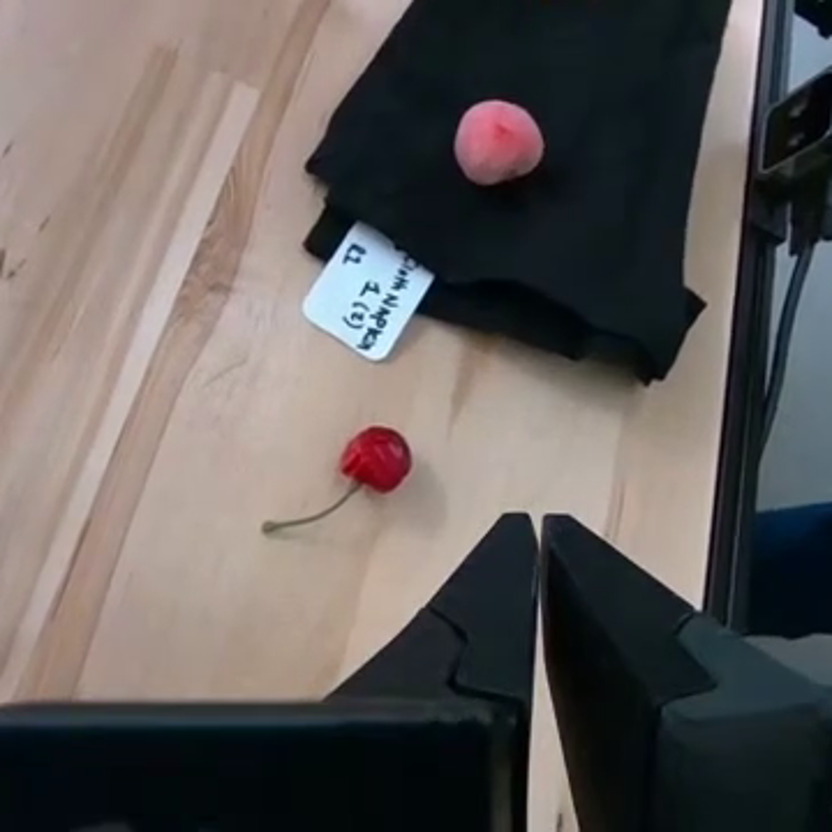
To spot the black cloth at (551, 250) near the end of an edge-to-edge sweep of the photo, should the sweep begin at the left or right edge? Left.
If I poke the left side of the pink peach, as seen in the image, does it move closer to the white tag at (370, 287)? No.
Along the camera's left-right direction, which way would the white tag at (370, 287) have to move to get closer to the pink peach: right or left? Right.
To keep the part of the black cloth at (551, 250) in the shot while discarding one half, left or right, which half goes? Left.
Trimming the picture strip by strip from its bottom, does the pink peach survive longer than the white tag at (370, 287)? Yes.
